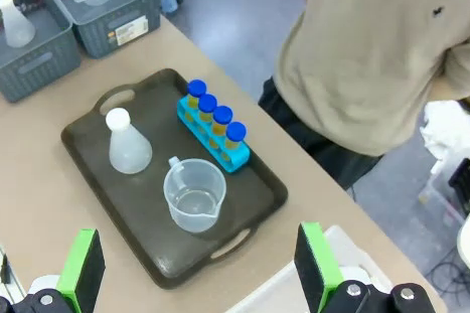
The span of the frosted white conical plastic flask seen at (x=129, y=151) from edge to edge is 6.6 cm.
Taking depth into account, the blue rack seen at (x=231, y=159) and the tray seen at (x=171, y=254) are 19.8 cm apart.
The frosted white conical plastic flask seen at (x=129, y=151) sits 64.3 cm from the camera.
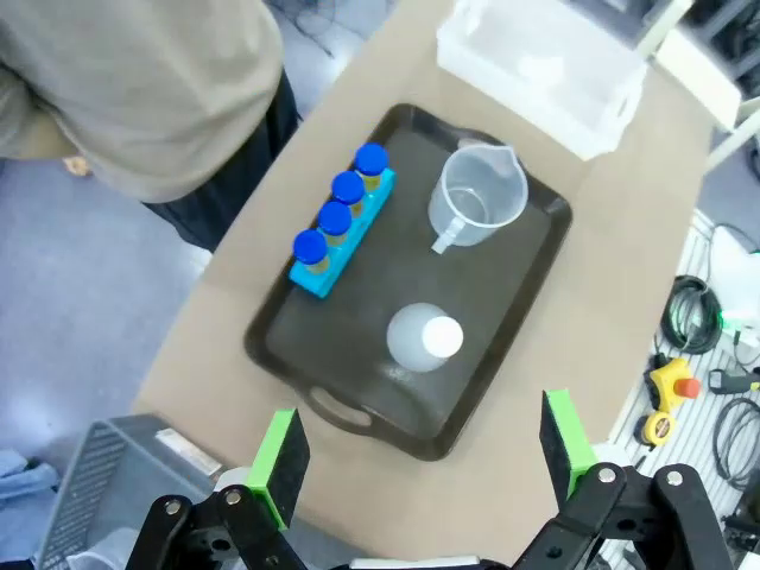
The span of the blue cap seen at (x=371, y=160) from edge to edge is 3.5 cm.
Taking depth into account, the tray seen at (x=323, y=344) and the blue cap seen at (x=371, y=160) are 22.9 cm apart.
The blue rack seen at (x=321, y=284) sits 47.8 cm from the camera.
